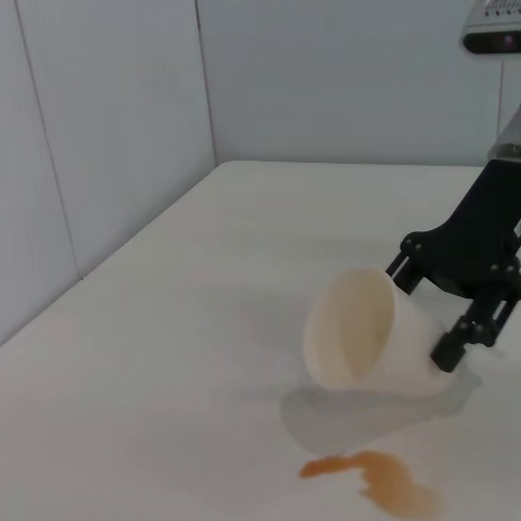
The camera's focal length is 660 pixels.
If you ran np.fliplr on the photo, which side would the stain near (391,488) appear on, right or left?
Left.
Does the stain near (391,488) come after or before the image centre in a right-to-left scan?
Before.
